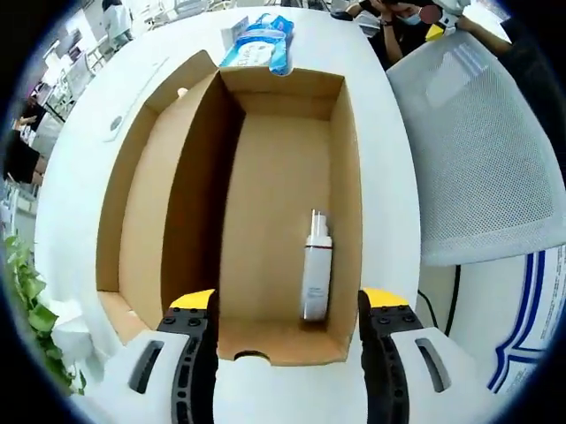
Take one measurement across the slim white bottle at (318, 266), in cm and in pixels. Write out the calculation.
Actual size ≈ 2.7 cm
Opposite edges: (304, 265), (330, 267)
Apparent size = sqrt((330 - 304)^2 + (267 - 265)^2) = 26 px
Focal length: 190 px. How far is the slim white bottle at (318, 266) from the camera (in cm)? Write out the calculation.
Depth = focal length * actual size / apparent size = 190 * 2.7 / 26 = 19.7 cm
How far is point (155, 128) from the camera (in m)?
0.21
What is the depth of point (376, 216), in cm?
23.3
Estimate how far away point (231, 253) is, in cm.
20.7
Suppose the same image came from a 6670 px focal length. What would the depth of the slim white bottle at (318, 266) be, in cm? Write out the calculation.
Depth = focal length * actual size / apparent size = 6670 * 2.7 / 26 = 692.7 cm
